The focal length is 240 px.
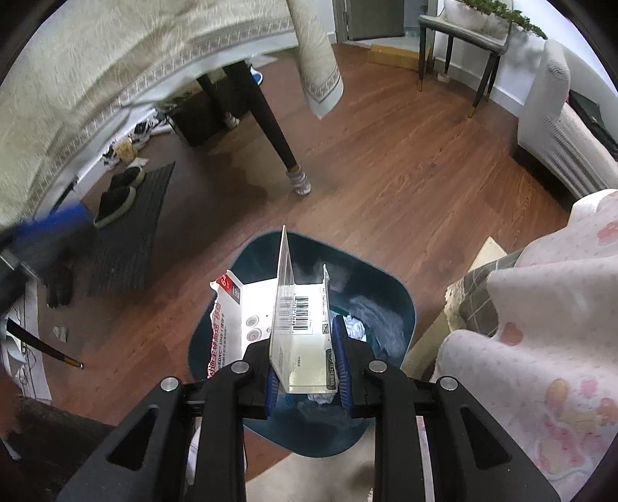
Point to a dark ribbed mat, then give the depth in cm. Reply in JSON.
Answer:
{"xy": [129, 236], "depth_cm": 71.3}

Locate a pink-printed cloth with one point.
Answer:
(541, 328)

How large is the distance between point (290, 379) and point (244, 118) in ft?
3.532

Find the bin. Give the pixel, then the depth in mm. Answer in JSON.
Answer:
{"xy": [390, 297], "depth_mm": 288}

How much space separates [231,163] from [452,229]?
746mm

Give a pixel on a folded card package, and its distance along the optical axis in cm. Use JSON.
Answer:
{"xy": [299, 336], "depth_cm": 12.4}

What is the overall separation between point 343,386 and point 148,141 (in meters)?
1.491

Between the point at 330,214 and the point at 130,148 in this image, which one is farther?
the point at 130,148

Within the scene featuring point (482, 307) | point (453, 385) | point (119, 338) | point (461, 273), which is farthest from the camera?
point (119, 338)

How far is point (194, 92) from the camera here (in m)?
0.665

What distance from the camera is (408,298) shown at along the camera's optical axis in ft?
0.777

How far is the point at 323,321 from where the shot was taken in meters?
0.129

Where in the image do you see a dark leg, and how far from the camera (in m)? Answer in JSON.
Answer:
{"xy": [270, 124], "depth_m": 0.450}

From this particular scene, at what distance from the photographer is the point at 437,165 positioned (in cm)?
65.2

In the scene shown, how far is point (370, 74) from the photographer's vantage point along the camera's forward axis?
3.165ft

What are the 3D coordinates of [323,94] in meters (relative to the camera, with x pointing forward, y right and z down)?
(0.321, 0.026, -0.274)

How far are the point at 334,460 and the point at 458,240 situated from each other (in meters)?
0.626

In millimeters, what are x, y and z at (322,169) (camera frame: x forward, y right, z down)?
(693, 45, -282)

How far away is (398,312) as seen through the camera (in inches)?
11.09

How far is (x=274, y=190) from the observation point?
0.683 meters

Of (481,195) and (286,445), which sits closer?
(286,445)

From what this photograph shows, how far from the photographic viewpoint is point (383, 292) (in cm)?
29.4
